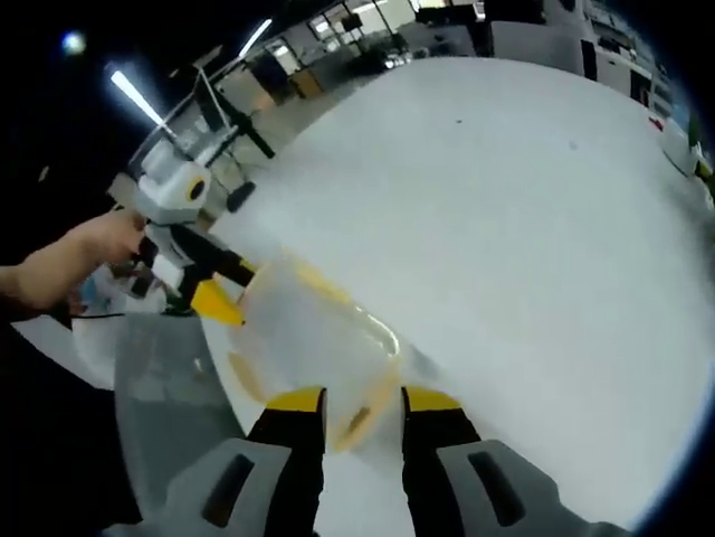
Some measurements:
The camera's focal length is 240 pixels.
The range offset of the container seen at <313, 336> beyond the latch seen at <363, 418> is 68 millimetres.
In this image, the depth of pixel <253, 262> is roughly 385 millimetres.
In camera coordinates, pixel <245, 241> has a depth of 437 millimetres.
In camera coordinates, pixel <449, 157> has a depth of 303 millimetres.
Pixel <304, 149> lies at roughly 543 millimetres from the camera.
